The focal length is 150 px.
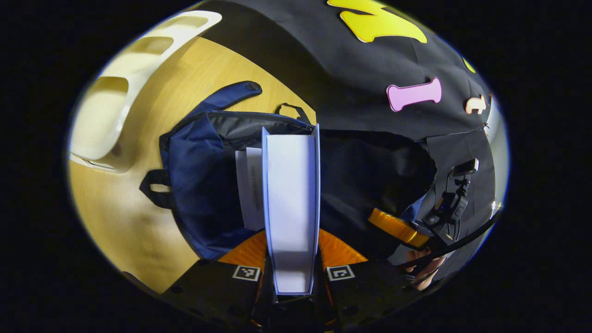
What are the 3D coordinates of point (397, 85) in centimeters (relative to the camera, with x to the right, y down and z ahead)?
(36.7, -33.8, 34.6)

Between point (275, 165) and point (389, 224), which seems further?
point (389, 224)

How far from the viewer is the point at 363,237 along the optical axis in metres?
0.179

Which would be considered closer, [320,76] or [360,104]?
[320,76]

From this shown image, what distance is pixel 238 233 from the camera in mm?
230

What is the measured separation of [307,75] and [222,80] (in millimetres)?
281

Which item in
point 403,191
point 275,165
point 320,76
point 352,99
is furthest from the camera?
point 352,99

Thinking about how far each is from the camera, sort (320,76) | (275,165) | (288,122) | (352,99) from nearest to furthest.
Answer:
(275,165)
(288,122)
(320,76)
(352,99)

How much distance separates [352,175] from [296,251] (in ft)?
0.475

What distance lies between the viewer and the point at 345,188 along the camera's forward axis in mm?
203

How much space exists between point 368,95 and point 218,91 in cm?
51.3

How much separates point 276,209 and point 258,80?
43.9 centimetres

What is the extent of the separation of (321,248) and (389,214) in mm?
129

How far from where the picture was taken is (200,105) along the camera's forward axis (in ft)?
0.729

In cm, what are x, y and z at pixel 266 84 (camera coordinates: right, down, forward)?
(-9.4, -30.2, 38.9)

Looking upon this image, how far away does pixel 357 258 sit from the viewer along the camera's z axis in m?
0.075

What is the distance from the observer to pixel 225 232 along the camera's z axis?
21.2 cm

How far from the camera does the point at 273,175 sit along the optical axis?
0.306 ft

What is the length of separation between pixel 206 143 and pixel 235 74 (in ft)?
0.861

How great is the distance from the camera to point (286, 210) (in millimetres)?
95

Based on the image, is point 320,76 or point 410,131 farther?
point 410,131

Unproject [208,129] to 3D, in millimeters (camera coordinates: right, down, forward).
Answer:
(-131, -66, 185)

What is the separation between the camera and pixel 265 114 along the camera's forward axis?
0.236 meters
